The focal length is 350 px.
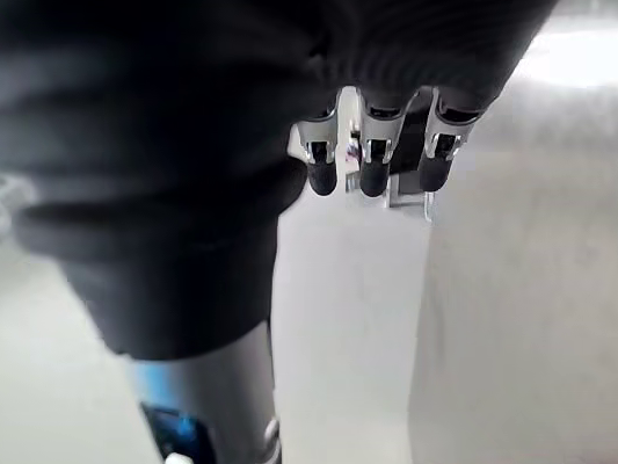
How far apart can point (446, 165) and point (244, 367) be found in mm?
140

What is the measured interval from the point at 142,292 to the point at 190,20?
0.132 feet

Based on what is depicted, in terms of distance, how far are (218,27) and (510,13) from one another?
5.1cm

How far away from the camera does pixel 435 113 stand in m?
0.143

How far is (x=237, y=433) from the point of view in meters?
0.074

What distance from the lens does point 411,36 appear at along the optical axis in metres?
0.065

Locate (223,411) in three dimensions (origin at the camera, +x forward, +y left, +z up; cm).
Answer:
(7.1, 1.8, -3.8)

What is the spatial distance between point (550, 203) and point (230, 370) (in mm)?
292

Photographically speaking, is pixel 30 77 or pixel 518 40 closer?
pixel 30 77

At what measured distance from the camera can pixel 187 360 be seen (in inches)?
2.54

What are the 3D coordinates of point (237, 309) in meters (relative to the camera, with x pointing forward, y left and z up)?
(0.065, 0.013, -0.015)

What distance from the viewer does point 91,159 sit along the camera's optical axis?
0.049m

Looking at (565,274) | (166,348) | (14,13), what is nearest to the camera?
(14,13)

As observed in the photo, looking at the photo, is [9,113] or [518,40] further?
[518,40]

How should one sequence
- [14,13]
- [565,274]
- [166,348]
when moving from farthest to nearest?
[565,274] > [166,348] > [14,13]

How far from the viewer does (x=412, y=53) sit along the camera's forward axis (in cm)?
6.9

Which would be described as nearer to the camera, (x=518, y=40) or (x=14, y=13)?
(x=14, y=13)

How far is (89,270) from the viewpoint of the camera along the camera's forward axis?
56mm

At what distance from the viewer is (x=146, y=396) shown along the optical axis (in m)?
0.070

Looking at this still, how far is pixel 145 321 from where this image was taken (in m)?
0.061

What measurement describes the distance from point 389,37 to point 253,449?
91mm

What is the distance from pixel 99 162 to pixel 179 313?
0.088 feet

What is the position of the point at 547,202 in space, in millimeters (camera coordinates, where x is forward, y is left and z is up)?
(273, -189, 23)
